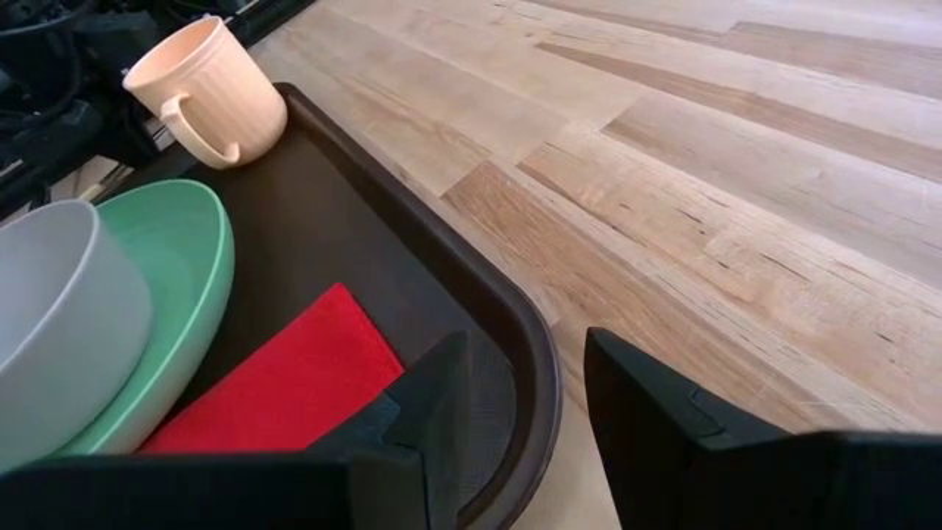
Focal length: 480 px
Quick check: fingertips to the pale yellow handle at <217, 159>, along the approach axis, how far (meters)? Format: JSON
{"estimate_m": 0.268}

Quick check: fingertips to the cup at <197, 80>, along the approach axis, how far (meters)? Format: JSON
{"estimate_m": 0.263}

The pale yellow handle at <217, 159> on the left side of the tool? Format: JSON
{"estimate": true}

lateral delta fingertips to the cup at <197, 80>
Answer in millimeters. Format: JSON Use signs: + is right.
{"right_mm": -211}

